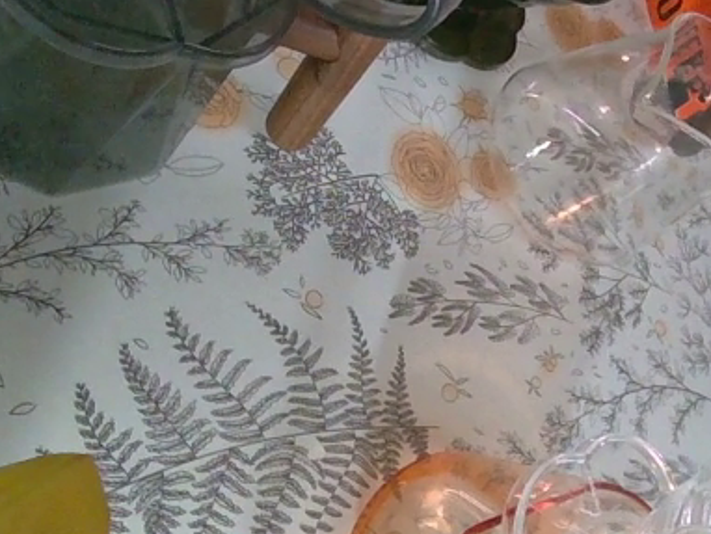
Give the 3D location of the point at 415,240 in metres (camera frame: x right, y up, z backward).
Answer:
(0.028, 0.012, -0.327)

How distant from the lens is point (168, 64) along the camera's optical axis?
185 mm

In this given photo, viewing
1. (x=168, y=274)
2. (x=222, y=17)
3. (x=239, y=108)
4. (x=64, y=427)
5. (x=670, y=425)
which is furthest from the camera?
(x=670, y=425)

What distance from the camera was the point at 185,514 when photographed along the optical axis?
0.815 ft

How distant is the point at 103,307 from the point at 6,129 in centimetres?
6.5

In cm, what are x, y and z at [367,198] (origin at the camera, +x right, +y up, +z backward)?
(0.6, 3.0, -32.0)

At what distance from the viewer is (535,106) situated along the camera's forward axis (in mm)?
395

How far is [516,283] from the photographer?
1.155ft

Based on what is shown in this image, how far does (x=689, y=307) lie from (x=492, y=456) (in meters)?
0.187

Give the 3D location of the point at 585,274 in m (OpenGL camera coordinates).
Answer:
(0.124, -0.004, -0.381)

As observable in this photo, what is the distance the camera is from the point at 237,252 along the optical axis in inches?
11.10

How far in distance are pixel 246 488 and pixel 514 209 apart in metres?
0.189

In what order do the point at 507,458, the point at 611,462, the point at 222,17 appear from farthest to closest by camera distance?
the point at 611,462
the point at 507,458
the point at 222,17

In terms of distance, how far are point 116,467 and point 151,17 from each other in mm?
141

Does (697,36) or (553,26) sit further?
(553,26)

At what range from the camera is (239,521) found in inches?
10.09

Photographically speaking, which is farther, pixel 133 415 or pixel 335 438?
pixel 335 438

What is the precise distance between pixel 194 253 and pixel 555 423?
0.185 metres

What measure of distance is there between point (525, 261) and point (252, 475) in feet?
0.566

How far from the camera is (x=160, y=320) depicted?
26.1cm

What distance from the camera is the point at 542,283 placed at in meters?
0.362

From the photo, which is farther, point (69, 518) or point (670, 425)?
point (670, 425)

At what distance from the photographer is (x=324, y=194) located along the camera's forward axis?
0.309m
